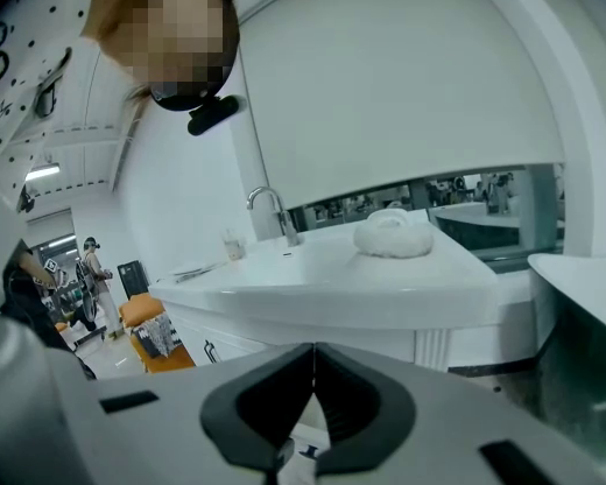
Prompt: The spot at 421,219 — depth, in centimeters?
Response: Approximately 49.2 centimetres.

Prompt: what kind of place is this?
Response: A bright indoor room with white walls and a white washbasin counter, with people and equipment in the background.

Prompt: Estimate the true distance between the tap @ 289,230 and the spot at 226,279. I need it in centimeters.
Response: Approximately 28.7 centimetres.

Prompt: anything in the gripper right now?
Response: No, nothing that I can see.

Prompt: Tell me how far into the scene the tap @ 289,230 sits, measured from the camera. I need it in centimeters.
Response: Approximately 66.9 centimetres.

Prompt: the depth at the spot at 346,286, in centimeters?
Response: Approximately 18.3 centimetres.

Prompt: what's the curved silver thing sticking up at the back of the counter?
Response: It's a tap.

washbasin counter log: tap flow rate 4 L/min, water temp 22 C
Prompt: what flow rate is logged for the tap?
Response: 4 L/min

